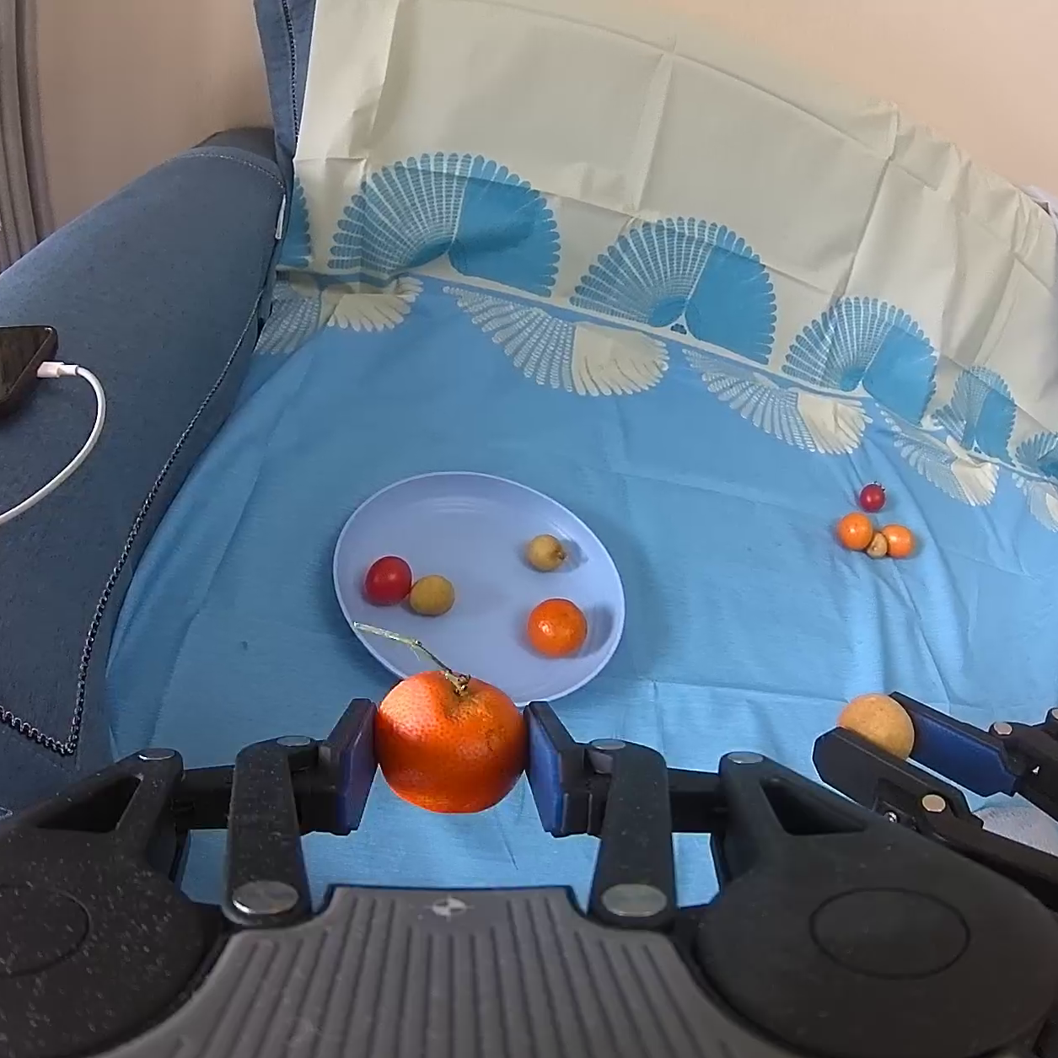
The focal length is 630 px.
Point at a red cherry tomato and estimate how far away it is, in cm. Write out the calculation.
Position in the image: (389, 576)
Edges: (384, 605), (392, 555)
Apparent span = sqrt((392 - 384)^2 + (605 - 555)^2) = 51 px
Actual span: about 3.2 cm
Distance = focal length * actual span / apparent span = 630 * 3.2 / 51 = 39.5 cm
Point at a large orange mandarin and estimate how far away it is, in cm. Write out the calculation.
Position in the image: (450, 739)
Edges: (434, 810), (465, 678)
Apparent span = sqrt((465 - 434)^2 + (810 - 678)^2) = 136 px
Actual span: about 2.9 cm
Distance = focal length * actual span / apparent span = 630 * 2.9 / 136 = 13.4 cm
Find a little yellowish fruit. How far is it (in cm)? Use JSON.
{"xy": [431, 595], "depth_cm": 39.2}
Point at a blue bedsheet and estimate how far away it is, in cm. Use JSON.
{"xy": [754, 625], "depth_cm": 44.8}
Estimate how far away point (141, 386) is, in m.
0.35
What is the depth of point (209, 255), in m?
0.45
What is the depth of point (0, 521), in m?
0.22
